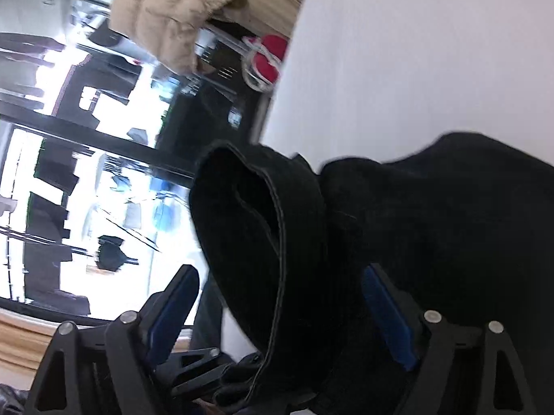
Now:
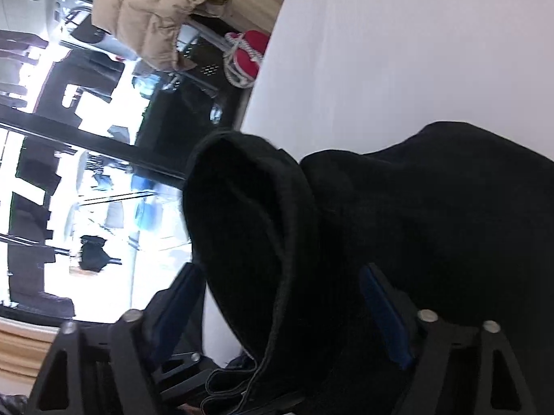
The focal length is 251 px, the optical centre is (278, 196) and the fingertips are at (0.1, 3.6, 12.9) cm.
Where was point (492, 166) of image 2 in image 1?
[501, 176]
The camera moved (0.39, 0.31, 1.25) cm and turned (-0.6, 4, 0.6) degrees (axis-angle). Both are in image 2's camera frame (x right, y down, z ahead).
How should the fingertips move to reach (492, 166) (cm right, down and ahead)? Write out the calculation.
Match in image 1: (501, 176)
Lens distortion: too large to triangulate
Estimated depth ≈ 12.3 cm
Right of the camera ≈ 14.6 cm
Down from the camera ≈ -2.0 cm
Offset = (right, down, depth) - fingertips = (14.6, -2.0, 12.3) - (0.1, 3.6, 12.9) = (14.5, -5.6, -0.6) cm
Between the fingers? no
